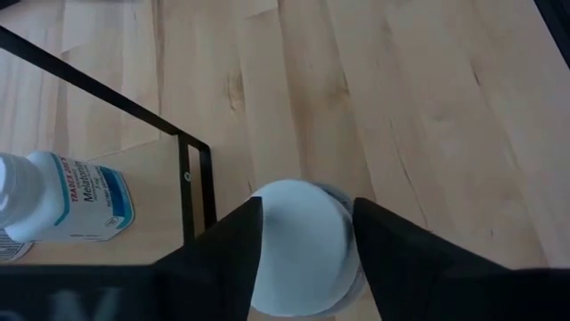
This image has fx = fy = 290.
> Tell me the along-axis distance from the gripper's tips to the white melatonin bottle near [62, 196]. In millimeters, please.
roughly 49 mm
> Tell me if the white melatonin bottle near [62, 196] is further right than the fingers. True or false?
false
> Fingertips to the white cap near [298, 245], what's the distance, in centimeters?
roughly 1.4 cm
